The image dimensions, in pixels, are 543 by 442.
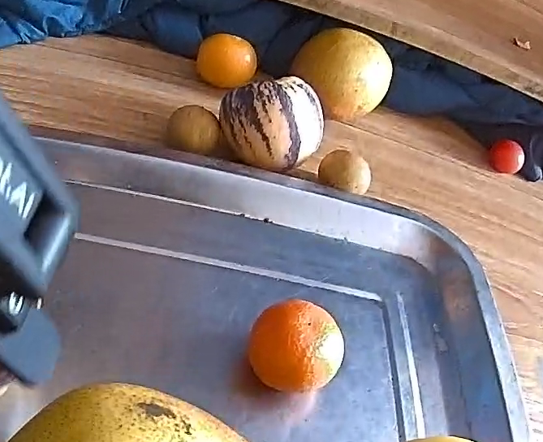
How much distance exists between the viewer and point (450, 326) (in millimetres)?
265

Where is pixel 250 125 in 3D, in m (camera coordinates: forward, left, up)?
(0.281, 0.009, 0.044)

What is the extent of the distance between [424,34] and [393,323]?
19.4 centimetres

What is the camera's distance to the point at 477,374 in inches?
9.47

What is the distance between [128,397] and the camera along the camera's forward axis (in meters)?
0.12

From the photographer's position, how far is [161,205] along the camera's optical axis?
265mm

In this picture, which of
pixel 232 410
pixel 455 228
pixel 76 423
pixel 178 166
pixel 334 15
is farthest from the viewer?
pixel 334 15

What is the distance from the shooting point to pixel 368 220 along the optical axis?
11.31 inches

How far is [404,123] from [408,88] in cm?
2.4

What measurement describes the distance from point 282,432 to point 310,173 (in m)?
0.15

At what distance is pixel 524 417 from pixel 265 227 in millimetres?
140

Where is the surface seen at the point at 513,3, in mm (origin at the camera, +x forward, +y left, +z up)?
(434, -196, 175)

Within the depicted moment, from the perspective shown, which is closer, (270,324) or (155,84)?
(270,324)

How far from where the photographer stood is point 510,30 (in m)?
0.43

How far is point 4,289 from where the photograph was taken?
0.324 feet

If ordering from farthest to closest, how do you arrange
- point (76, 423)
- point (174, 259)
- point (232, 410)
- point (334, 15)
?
1. point (334, 15)
2. point (174, 259)
3. point (232, 410)
4. point (76, 423)

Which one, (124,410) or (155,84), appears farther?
(155,84)

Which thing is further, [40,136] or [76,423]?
[40,136]

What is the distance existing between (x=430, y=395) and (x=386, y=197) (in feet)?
0.41

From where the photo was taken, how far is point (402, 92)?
1.313 feet

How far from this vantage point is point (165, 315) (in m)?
0.22

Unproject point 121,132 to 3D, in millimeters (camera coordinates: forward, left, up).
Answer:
(301, 75, 46)

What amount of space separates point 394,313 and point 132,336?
0.378ft
